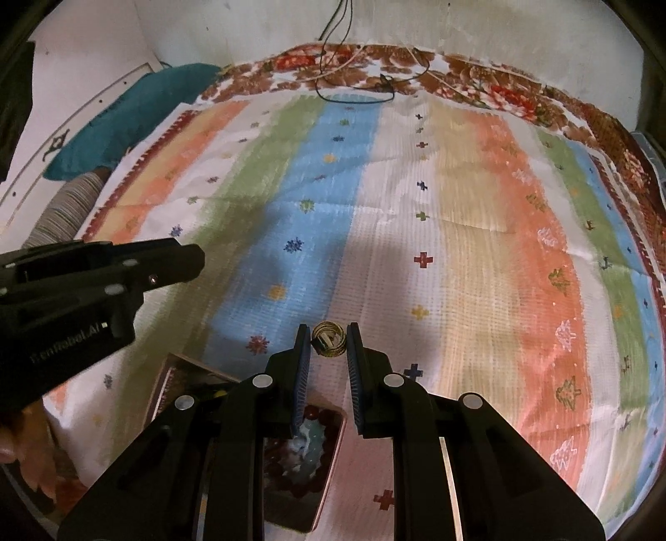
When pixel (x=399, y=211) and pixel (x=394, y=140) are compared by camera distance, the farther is pixel (x=394, y=140).
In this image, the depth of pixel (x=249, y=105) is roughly 52.9 cm.
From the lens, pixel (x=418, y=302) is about 23.2 cm away.
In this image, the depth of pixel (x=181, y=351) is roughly 22.3 cm.
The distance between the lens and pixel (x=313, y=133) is 41.2 cm.
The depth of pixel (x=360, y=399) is 7.3 cm.
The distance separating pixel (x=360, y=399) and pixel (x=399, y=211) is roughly 25.5 cm.
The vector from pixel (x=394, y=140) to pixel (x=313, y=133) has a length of 14.5 cm.
